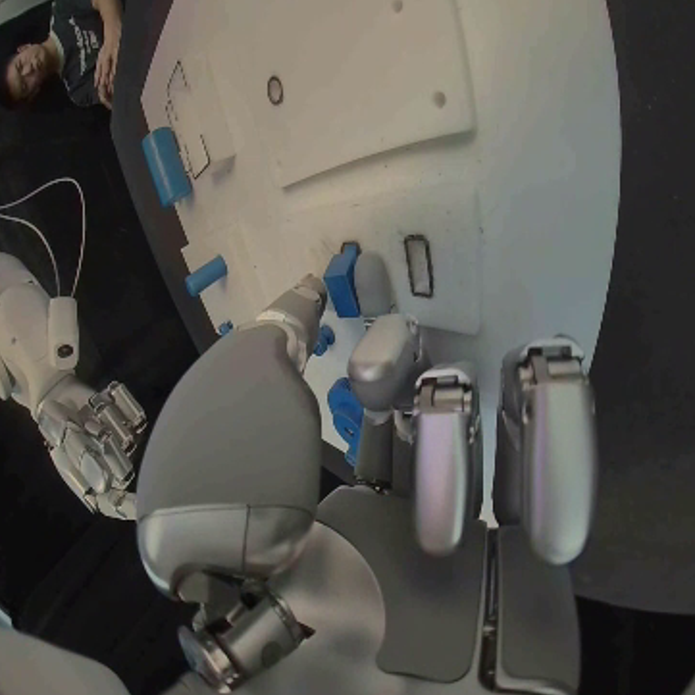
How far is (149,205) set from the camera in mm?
350

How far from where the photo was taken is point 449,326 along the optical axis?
0.116 m

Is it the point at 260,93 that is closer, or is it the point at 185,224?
the point at 260,93

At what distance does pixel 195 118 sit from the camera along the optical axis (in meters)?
0.135

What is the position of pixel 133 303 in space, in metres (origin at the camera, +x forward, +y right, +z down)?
(0.655, -0.676, -0.108)

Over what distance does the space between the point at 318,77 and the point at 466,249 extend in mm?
88

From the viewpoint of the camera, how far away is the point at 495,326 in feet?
0.350

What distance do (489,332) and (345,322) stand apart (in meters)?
0.091

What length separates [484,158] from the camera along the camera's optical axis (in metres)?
0.078

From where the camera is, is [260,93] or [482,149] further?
[260,93]

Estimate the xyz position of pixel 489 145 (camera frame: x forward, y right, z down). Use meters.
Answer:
(0.074, 0.051, -0.058)

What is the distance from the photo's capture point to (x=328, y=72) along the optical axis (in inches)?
3.40

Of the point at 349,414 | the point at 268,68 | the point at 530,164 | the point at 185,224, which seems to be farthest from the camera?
the point at 185,224

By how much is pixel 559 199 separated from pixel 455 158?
41 mm

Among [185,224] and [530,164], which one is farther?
[185,224]

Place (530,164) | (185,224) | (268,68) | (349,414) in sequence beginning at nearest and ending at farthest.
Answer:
(530,164), (268,68), (349,414), (185,224)

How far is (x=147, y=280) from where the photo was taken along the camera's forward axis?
667mm

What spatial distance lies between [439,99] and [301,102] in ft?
0.218

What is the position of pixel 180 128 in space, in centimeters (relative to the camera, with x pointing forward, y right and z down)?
(15.6, -13.6, -14.2)

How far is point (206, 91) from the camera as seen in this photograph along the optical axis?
0.128 m

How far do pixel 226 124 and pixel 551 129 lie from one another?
0.187 meters

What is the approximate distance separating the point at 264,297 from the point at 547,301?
202 mm

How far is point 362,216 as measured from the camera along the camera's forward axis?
115 millimetres
